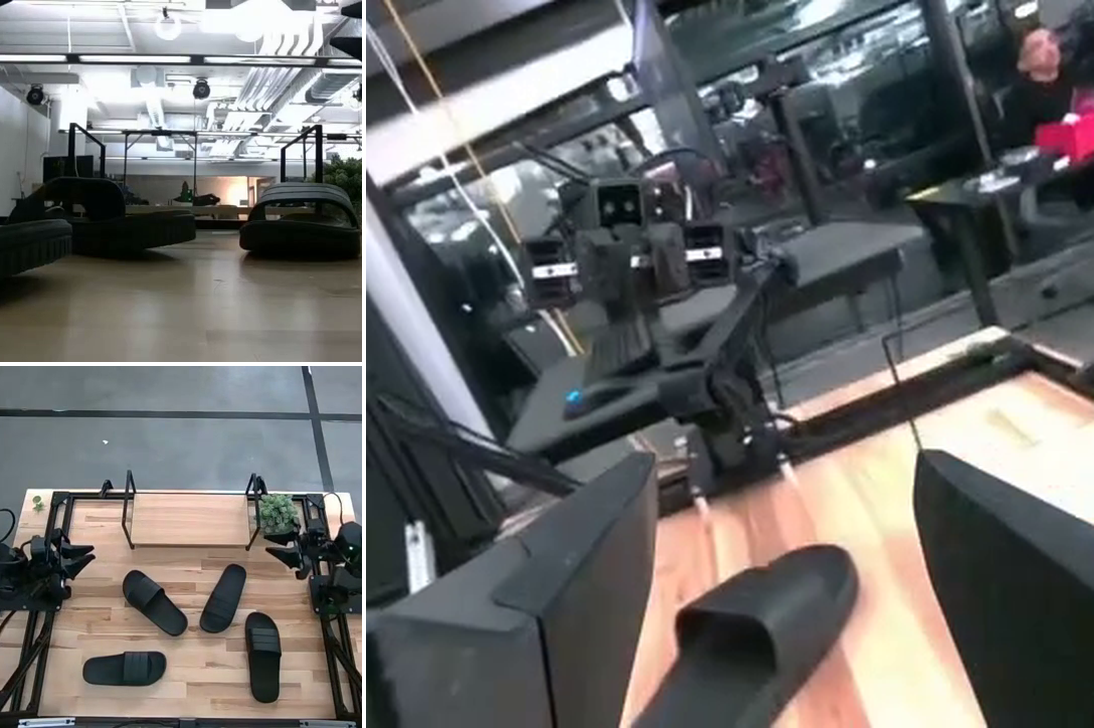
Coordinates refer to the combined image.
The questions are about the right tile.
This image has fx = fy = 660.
* **forward gap from the fingertips along the approach axis to the slide at (x=761, y=603) (mm):** 273
* **the slide at (x=761, y=603) vertical offset from gripper line, tool frame (mm; use signs: + is down):** +261
